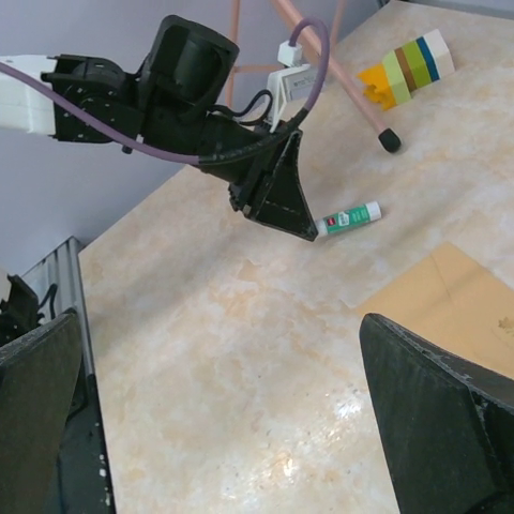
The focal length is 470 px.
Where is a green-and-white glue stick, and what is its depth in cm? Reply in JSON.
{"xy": [351, 218], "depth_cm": 50.2}
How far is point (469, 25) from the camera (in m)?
0.626
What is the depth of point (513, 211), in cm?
42.3
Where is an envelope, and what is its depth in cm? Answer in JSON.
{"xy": [446, 299], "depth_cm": 40.8}
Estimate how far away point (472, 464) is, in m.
0.081
